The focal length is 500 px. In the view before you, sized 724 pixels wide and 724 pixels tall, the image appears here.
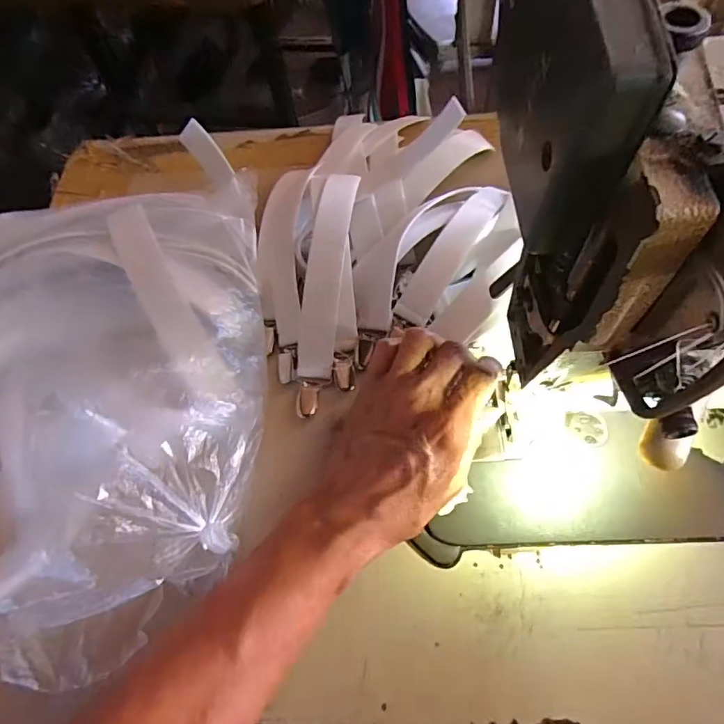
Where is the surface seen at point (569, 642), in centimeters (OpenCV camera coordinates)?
(11.3, 15.2, 27.0)

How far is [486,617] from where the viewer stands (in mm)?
278

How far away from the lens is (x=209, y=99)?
1.46 meters

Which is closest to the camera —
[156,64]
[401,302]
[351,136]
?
[401,302]

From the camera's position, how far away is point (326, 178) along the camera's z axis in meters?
0.38

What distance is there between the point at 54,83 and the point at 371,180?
121.9 centimetres

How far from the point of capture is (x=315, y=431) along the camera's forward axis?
333 millimetres

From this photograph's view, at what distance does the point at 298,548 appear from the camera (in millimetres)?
258

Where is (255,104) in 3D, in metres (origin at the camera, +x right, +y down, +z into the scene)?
(-0.325, -0.789, 1.518)

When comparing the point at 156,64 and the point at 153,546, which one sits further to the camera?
the point at 156,64

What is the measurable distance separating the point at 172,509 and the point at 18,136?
1.28 metres

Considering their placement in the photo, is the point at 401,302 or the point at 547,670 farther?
the point at 401,302

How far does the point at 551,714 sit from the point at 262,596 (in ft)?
0.53

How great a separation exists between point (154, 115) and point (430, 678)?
153.6cm

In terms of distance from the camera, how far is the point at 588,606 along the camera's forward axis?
27.6 cm

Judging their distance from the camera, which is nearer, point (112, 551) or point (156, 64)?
point (112, 551)

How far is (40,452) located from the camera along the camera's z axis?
30.4cm

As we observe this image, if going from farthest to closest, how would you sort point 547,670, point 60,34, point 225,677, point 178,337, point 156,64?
1. point 156,64
2. point 60,34
3. point 178,337
4. point 547,670
5. point 225,677

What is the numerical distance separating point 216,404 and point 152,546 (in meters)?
0.08

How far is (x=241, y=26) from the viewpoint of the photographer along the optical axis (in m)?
1.44

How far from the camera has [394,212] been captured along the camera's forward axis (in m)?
0.39

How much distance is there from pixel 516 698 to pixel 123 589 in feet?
0.69

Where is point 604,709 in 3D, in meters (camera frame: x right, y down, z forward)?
(0.125, 0.179, 0.255)
